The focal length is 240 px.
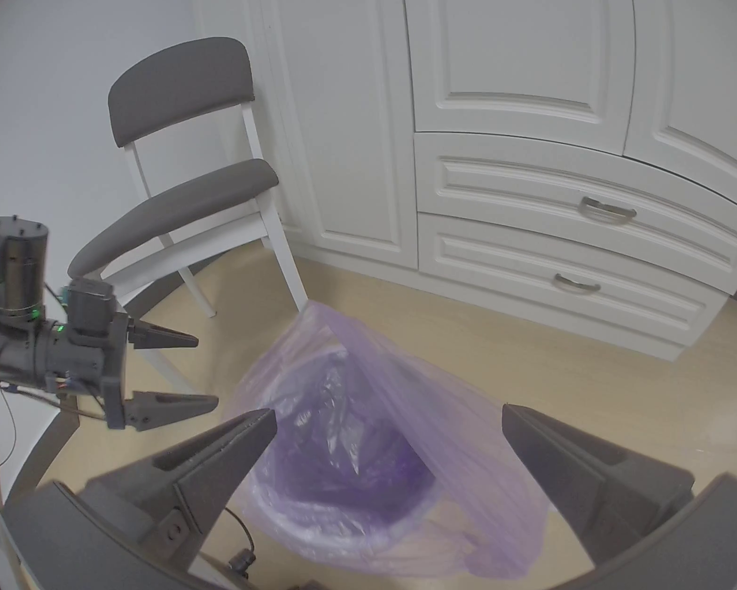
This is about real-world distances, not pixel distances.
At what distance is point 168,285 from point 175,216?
934mm

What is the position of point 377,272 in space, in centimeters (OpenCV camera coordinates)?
(2.8, -7.3, 78.9)

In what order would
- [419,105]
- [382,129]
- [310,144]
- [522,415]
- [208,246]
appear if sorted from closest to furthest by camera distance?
1. [522,415]
2. [208,246]
3. [419,105]
4. [382,129]
5. [310,144]

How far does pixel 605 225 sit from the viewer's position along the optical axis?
327mm

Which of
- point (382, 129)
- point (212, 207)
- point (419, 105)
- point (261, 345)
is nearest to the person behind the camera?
point (212, 207)

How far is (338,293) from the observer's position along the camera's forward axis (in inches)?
30.86

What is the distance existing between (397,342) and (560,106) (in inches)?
23.72

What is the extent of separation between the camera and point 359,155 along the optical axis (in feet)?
1.781

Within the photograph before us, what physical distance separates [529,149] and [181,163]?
113.0 centimetres

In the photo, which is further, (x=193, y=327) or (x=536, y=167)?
(x=193, y=327)

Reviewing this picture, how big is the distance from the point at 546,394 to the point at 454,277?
363 mm

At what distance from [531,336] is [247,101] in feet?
3.115

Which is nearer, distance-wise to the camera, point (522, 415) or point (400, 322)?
point (522, 415)

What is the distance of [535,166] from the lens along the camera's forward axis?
35.1 centimetres

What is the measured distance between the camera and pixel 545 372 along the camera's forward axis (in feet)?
1.518

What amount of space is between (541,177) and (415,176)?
10.35 inches

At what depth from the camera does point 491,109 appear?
13.17 inches

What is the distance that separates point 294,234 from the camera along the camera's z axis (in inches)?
35.26

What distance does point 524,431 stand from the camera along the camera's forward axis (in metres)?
0.070

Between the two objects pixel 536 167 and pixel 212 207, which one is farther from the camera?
pixel 536 167

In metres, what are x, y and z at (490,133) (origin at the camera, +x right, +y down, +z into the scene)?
(0.221, -0.298, 0.363)

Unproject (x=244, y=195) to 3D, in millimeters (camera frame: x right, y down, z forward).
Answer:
(-172, -135, 301)

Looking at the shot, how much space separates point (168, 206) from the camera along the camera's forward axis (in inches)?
10.75
